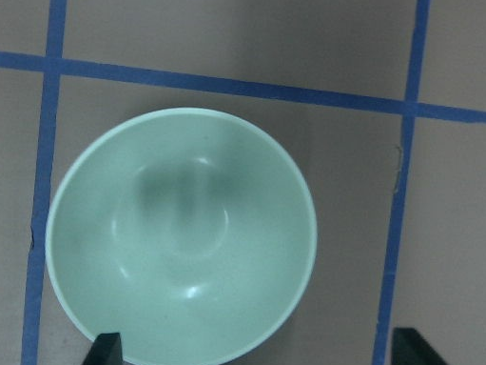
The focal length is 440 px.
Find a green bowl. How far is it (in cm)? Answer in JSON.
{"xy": [182, 233], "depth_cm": 29.0}
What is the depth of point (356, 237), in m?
0.31
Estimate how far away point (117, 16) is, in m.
0.28
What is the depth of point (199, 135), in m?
0.26
